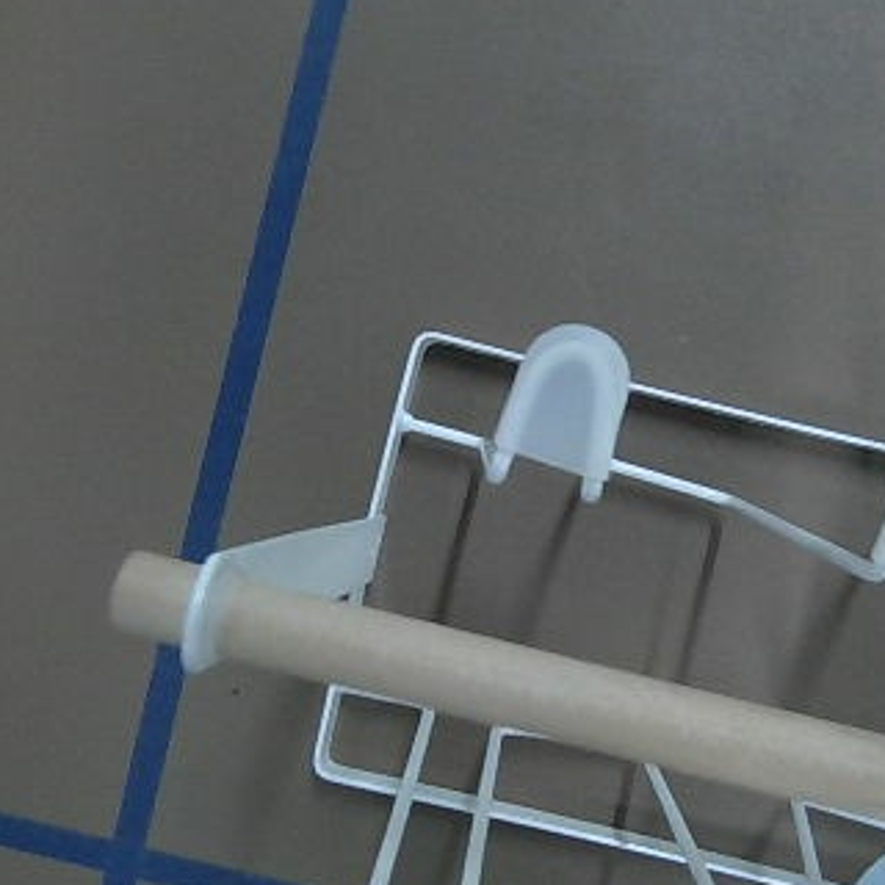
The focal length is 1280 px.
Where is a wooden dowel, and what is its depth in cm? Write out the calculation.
Position in the image: (609, 712)
Edge pixels: (829, 807), (848, 729)
Apparent span = sqrt((848 - 829)^2 + (807 - 729)^2) = 80 px
Real span ≈ 1.3 cm
Depth = focal length * real span / apparent span = 1280 * 1.3 / 80 = 20.8 cm
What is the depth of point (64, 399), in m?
0.378
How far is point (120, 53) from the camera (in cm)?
37.6
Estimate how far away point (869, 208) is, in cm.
37.2
